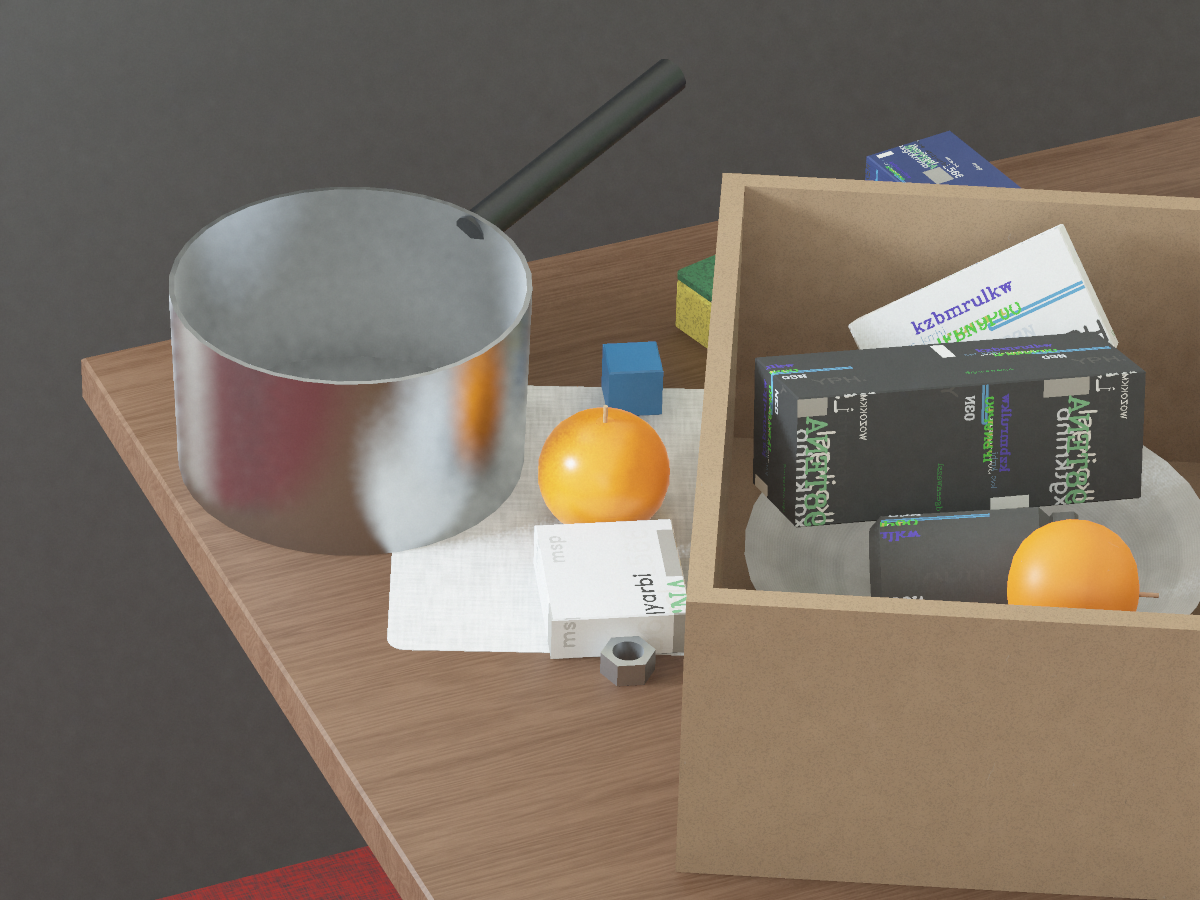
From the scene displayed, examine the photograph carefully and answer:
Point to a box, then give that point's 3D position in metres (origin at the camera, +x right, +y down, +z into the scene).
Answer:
(948, 428), at (0.180, -0.011, 2.853)

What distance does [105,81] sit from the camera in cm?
338.8

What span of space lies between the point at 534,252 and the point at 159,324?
259 millimetres

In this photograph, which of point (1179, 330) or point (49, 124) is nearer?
point (1179, 330)

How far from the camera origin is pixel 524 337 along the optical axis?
3.025m

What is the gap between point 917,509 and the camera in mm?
2862

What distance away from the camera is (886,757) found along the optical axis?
2.751 m

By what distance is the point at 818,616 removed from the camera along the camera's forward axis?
2.705 metres

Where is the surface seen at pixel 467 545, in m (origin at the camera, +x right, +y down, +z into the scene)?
(-0.073, 0.052, 3.031)

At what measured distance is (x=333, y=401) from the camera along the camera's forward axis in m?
2.959

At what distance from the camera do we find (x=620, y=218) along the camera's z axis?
361.1 cm

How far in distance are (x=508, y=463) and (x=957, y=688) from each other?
0.415 metres

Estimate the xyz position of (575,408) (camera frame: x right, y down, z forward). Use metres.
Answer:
(-0.014, -0.024, 3.143)

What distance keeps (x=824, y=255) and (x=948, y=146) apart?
0.714ft

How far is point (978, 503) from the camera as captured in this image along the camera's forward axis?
2.871m

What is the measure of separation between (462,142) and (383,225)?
1.336 feet

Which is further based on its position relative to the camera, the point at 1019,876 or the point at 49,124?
the point at 49,124

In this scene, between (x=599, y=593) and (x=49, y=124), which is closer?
(x=599, y=593)

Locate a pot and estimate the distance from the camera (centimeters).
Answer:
(367, 322), 316.2 centimeters
